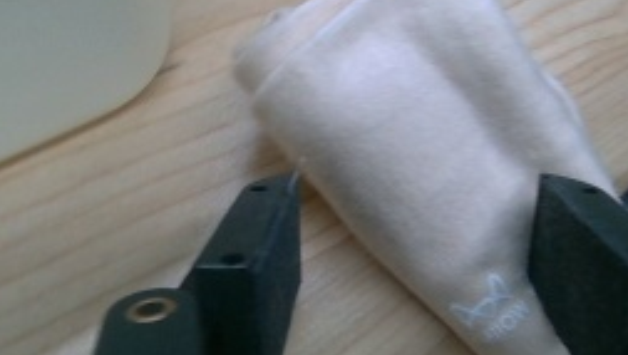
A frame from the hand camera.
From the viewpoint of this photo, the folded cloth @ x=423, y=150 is 10.2 cm away.
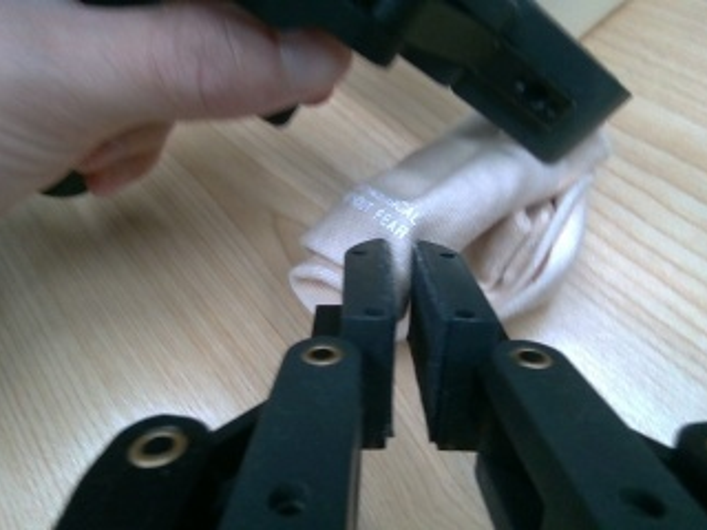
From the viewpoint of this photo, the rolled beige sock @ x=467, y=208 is 9.9 cm away.
